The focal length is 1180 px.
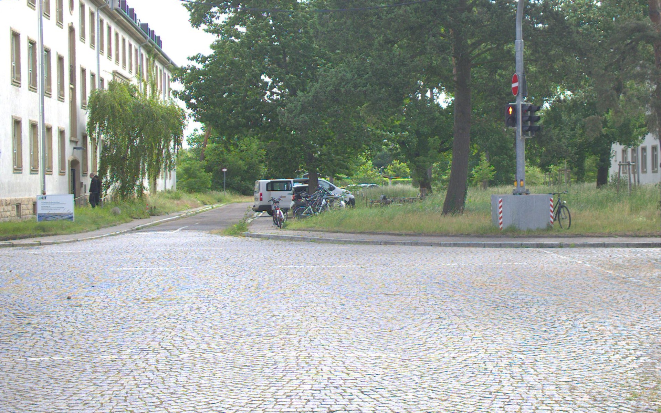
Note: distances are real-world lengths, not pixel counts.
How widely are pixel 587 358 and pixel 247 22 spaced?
44.6 metres

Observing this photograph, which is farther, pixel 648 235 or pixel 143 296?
pixel 648 235

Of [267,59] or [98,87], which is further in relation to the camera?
[98,87]

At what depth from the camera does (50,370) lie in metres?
9.66

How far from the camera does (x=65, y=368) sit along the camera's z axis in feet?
31.8

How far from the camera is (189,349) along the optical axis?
10.6 m

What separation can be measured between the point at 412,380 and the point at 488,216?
29.9m

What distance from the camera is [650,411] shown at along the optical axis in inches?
316

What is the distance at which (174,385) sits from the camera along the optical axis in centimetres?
872

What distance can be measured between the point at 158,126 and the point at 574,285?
45.2 m

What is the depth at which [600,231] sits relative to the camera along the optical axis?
98.7ft

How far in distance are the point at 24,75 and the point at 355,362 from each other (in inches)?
1573

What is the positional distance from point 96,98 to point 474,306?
50616mm

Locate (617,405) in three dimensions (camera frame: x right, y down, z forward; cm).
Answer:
(201, 140, 819)

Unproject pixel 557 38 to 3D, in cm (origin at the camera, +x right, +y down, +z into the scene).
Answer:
(746, -529, 3835)

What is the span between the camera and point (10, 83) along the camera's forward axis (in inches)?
1749

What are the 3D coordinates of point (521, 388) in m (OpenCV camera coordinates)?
(1.44, 1.37, 8.75)

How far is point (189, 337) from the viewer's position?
448 inches

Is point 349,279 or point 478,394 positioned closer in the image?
point 478,394

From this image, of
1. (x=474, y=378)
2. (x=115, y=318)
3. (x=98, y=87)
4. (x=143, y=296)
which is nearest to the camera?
(x=474, y=378)

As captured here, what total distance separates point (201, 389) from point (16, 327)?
4.93m

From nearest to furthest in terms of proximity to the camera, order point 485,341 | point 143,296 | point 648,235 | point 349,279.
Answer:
point 485,341, point 143,296, point 349,279, point 648,235

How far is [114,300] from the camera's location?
1538 centimetres
